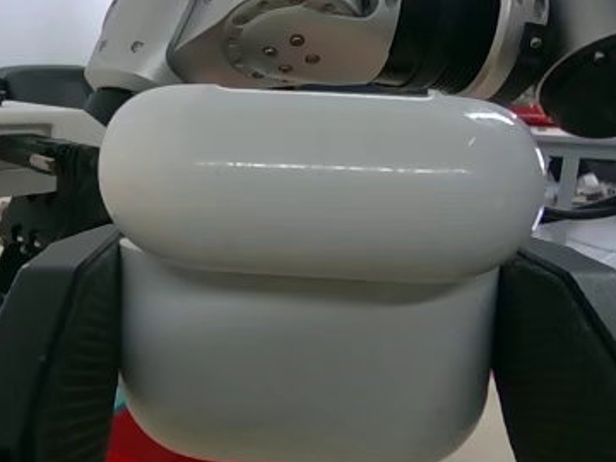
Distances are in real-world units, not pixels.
(1) what is distance between the spot at [308, 334] and the spot at [254, 240]
Tell me briefly.
Solution: Best guess: 0.016 metres.
(2) What distance separates the white case located at [308, 272] from the camera? Answer in a sentence.
Solution: It's 0.082 metres away.
